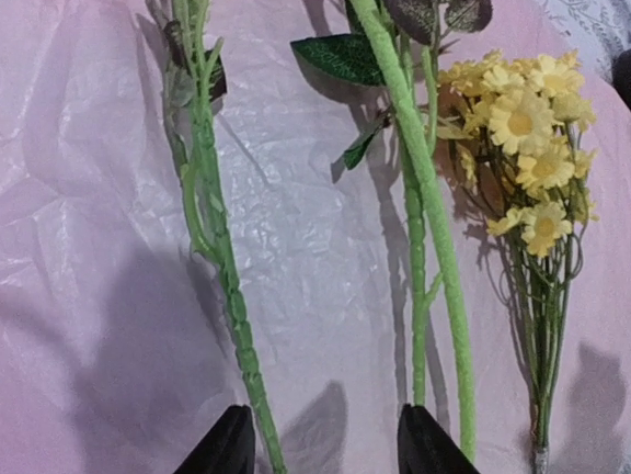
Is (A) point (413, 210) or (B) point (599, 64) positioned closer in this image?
(A) point (413, 210)

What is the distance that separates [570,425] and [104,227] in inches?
11.19

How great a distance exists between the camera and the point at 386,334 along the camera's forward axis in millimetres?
142

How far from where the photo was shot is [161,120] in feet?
0.38

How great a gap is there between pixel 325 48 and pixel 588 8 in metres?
0.31

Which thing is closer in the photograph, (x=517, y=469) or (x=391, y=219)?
(x=391, y=219)

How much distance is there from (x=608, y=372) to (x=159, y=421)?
290mm

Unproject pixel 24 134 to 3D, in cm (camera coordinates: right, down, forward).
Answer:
(-10.2, -3.5, 10.0)

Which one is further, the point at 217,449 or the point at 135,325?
the point at 135,325

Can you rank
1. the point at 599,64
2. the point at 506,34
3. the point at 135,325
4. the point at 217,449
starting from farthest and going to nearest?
1. the point at 599,64
2. the point at 506,34
3. the point at 135,325
4. the point at 217,449

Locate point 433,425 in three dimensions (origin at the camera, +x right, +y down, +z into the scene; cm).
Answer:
(2.8, 4.5, 7.8)

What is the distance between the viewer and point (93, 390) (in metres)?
0.10

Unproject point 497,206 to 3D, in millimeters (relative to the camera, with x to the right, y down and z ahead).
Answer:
(86, -14, 162)

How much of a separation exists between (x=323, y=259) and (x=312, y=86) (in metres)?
0.07

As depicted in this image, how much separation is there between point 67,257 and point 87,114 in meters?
0.05

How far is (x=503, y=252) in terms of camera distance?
16.7cm

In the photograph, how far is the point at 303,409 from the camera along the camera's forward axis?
12.9 cm

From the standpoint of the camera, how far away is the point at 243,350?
0.392 feet

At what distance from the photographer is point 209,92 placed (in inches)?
4.33

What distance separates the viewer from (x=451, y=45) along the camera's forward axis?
0.16m

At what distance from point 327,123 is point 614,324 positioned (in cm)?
24.8

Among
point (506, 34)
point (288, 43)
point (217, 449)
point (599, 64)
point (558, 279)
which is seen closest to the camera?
point (217, 449)

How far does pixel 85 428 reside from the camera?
101 millimetres
